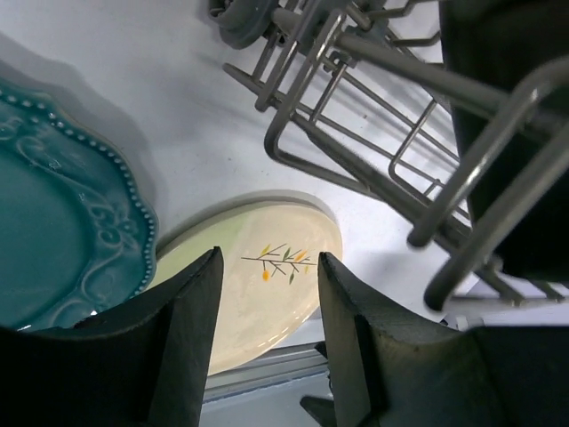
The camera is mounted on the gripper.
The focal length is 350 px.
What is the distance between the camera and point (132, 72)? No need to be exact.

16 centimetres

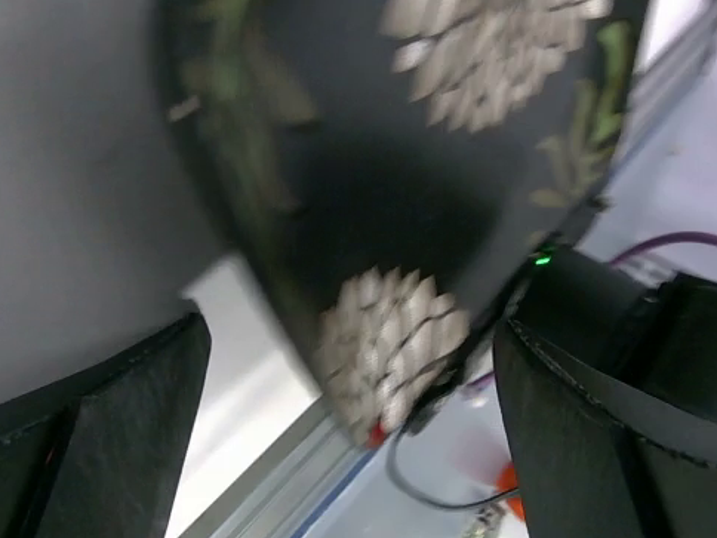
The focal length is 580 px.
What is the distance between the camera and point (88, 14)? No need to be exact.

9 centimetres

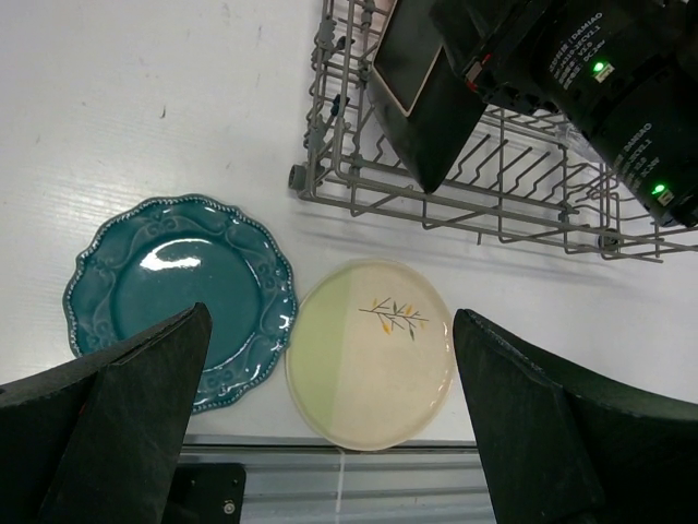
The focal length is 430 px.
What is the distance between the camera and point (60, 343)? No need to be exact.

38 centimetres

